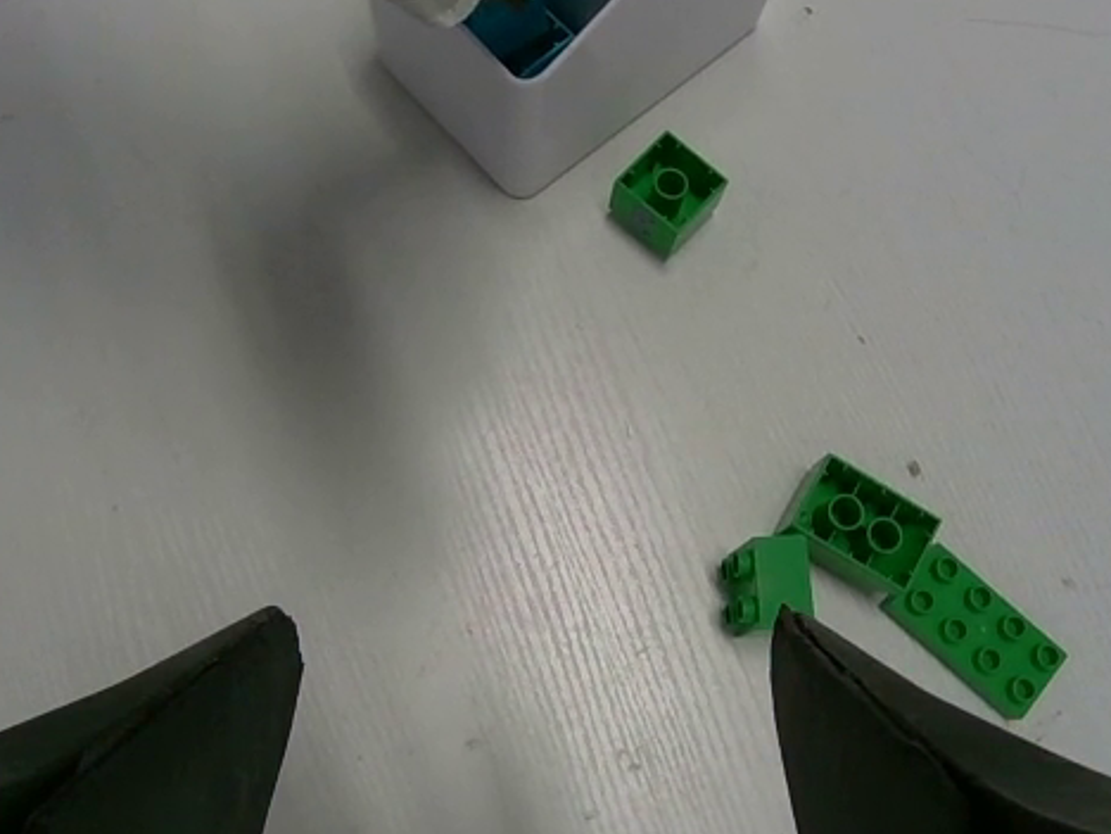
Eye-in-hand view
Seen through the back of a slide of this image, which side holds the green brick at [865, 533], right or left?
left
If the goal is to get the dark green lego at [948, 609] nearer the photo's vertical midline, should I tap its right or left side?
right
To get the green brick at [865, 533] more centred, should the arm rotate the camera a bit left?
no
